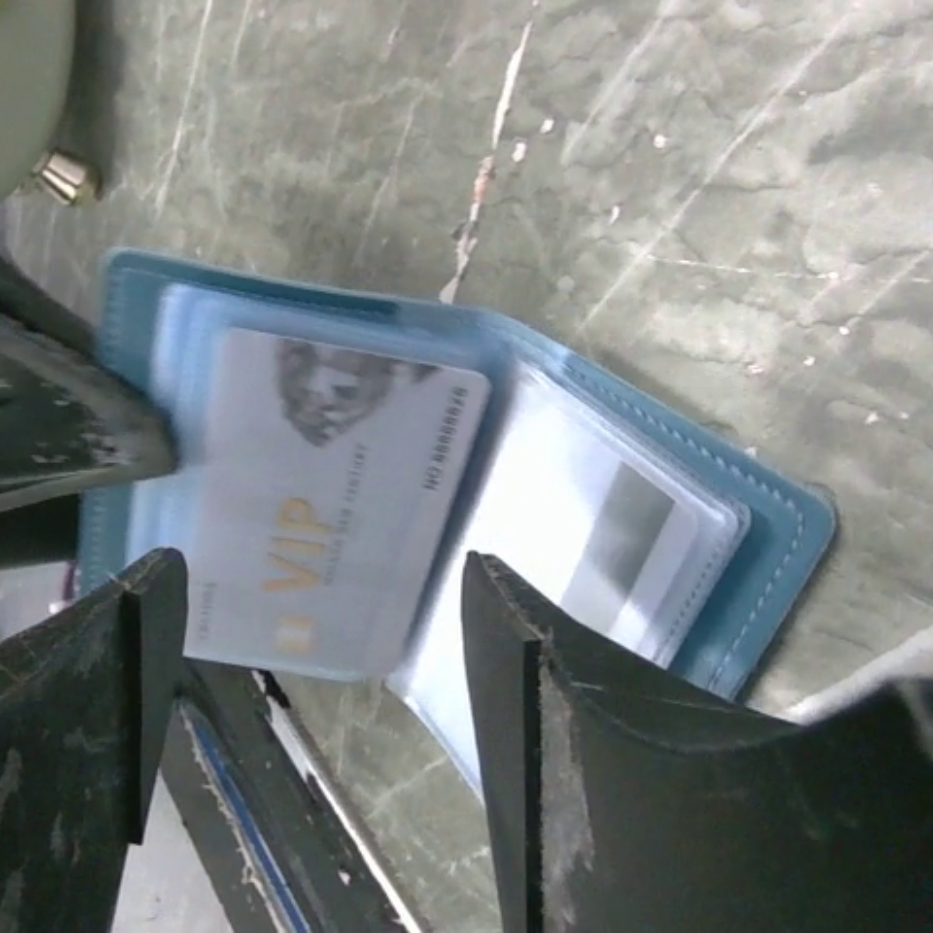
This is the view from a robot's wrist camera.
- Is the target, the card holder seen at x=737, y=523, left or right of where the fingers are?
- The card holder seen at x=737, y=523? right.
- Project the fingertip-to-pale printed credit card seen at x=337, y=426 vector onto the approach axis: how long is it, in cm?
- Something like 3.4cm.
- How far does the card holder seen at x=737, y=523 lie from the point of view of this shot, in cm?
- I'd estimate 13.5cm.
